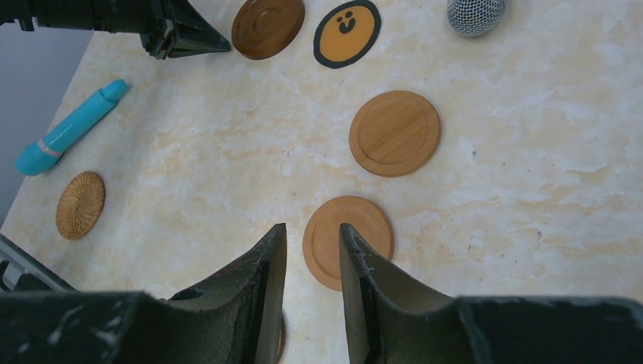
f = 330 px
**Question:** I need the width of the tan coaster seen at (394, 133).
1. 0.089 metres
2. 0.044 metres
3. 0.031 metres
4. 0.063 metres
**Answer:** 1

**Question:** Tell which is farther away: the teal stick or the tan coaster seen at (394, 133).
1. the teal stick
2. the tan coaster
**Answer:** 1

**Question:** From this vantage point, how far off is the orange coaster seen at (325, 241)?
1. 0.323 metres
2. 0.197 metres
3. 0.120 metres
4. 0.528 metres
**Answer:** 1

